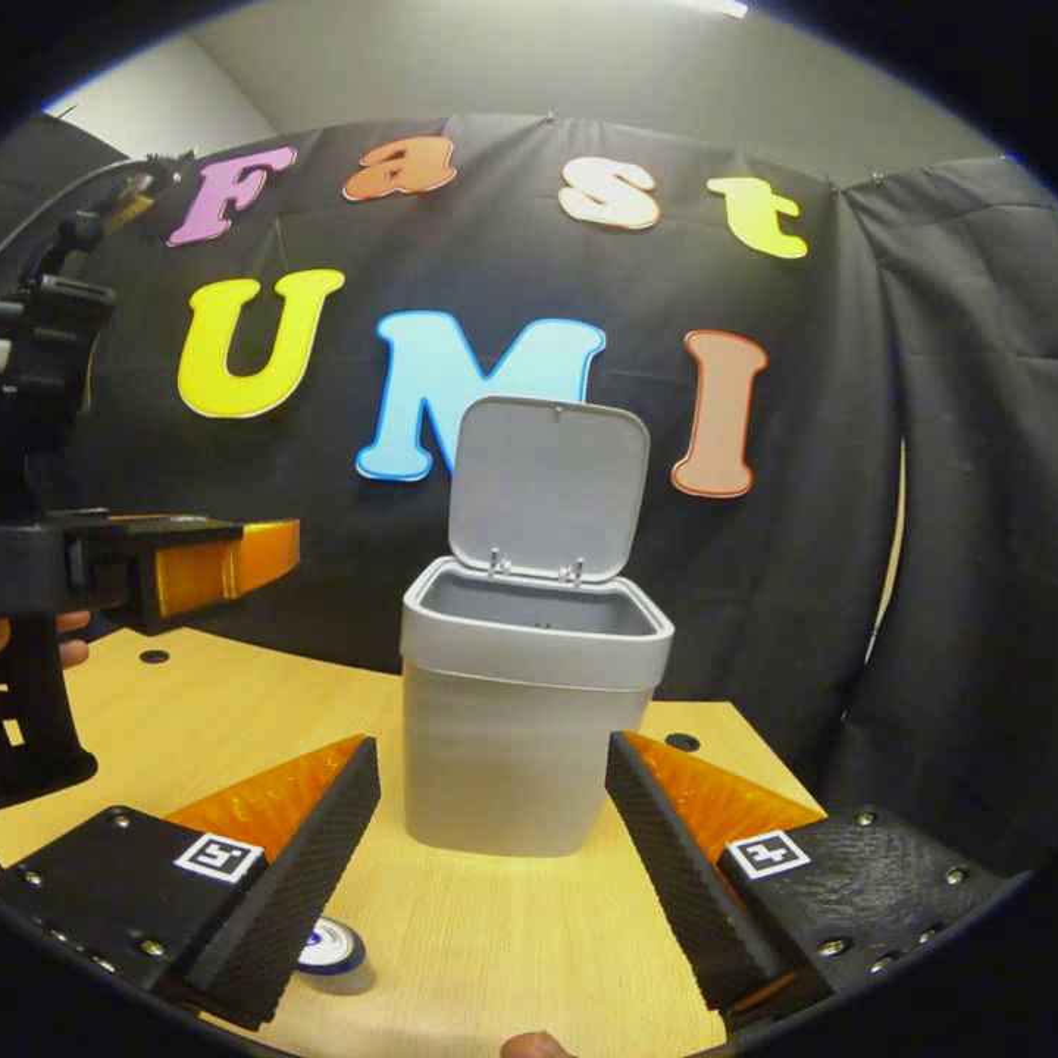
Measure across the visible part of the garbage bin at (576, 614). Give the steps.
True span ~ 18.0 cm
Edge pixels: (403, 615), (669, 642)
Span in pixels = sqrt((669 - 403)**2 + (642 - 615)**2) = 267 px
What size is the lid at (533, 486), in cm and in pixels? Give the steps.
True span ~ 18.9 cm
Edge pixels: (454, 477), (639, 500)
Span in pixels = sqrt((639 - 454)**2 + (500 - 477)**2) = 186 px
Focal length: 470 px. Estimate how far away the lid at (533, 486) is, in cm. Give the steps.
Distance from the camera = focal length * true span / span in pixels = 470 * 18.9 / 186 = 47.8 cm
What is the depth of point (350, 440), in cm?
65.9
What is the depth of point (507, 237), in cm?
60.5
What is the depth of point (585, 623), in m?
0.490
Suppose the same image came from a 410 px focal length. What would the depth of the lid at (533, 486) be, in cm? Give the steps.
Distance from the camera = focal length * true span / span in pixels = 410 * 18.9 / 186 = 41.7 cm
